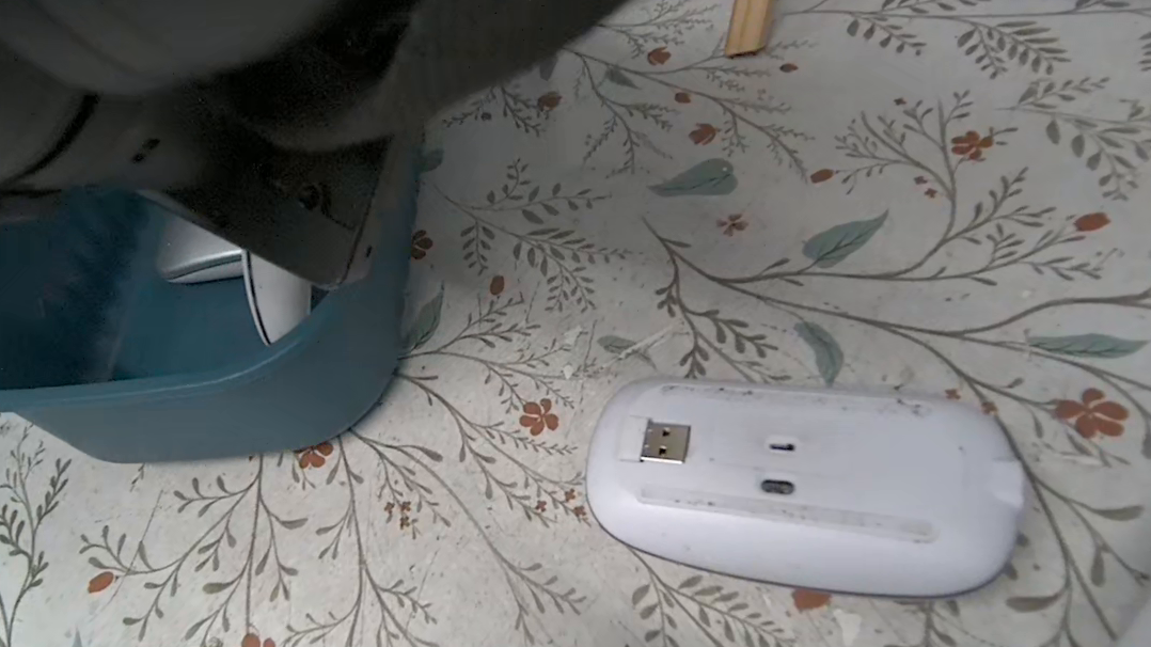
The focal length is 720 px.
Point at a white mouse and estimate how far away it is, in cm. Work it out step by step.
Position in the image: (807, 488)
Edge pixels: (799, 586), (812, 388)
Apparent size = sqrt((812 - 799)^2 + (586 - 388)^2) = 198 px
Physical size ≈ 5.2 cm
Depth = focal length * physical size / apparent size = 720 * 5.2 / 198 = 18.9 cm
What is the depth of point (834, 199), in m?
0.264
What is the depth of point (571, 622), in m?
0.215
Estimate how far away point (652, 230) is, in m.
0.280
